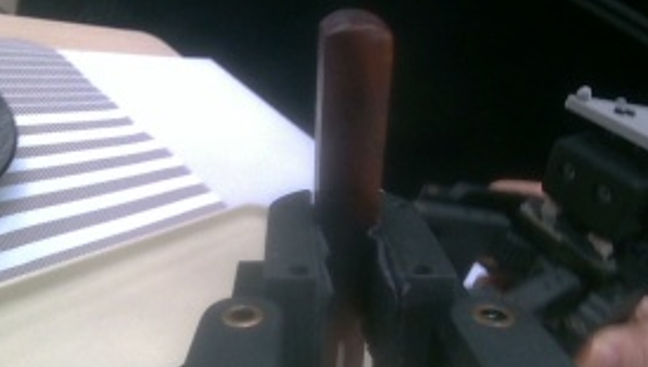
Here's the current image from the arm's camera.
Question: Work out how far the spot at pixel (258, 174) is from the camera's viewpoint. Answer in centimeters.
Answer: Roughly 46.5 centimeters.

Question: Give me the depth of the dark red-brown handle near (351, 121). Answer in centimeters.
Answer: 8.6 centimeters from the camera.

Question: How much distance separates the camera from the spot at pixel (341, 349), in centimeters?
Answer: Looks like 9.6 centimeters.

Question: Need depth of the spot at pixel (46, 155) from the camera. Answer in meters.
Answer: Looks like 0.323 meters.

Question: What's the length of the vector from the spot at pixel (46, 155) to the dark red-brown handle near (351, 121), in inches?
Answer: It's about 11.9 inches.

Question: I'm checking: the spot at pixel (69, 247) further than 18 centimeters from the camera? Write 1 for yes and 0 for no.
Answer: 1

